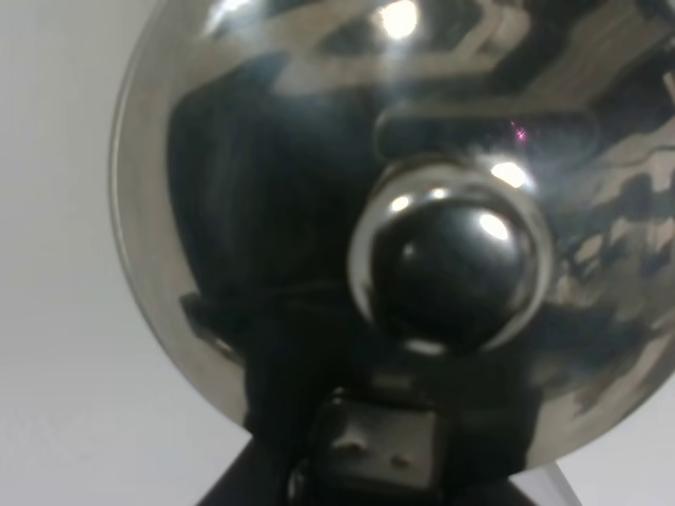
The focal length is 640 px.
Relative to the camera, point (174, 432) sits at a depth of 27 cm.
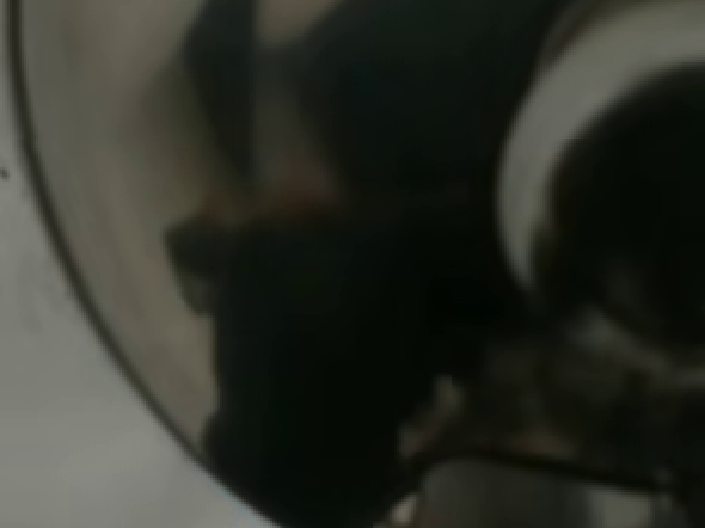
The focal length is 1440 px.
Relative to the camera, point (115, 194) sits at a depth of 8 cm.
